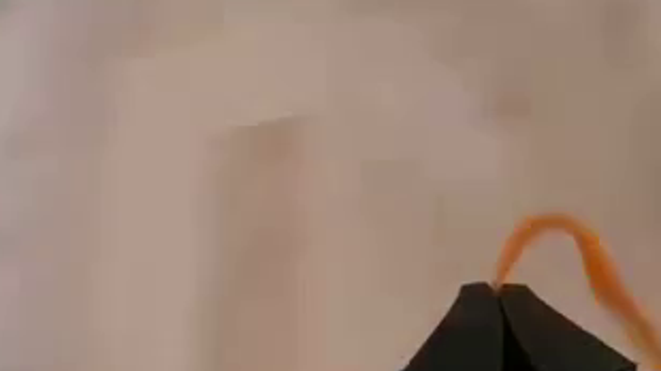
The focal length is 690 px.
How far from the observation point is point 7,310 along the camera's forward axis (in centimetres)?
32.0

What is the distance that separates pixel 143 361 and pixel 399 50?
16.3 centimetres

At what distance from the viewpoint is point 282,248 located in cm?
28.0

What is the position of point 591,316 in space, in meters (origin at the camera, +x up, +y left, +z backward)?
(-0.045, -0.089, -0.223)

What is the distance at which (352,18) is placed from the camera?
1.013ft

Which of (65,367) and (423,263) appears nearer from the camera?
(423,263)

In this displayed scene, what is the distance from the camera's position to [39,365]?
0.993 feet

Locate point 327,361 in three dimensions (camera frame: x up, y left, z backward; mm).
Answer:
(-65, 0, -255)

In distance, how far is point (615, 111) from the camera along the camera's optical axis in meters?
0.247

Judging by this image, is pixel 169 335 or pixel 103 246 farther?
pixel 103 246

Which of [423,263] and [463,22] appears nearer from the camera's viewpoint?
[423,263]

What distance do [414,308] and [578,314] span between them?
5.9 cm

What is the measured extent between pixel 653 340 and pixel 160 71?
246mm

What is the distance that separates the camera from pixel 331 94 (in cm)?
29.8

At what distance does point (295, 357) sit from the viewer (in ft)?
0.854

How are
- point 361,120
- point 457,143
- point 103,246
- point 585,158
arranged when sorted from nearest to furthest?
1. point 585,158
2. point 457,143
3. point 361,120
4. point 103,246

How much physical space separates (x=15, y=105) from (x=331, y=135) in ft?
0.567

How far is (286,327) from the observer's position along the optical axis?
0.873 ft

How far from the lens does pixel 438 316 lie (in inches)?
9.62

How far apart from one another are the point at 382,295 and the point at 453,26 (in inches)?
4.59

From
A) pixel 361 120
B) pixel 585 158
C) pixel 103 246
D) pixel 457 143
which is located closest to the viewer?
pixel 585 158

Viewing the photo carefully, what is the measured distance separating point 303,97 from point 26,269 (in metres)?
0.145

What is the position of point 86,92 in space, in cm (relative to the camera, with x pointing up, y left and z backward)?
(4.4, 11.5, -35.3)
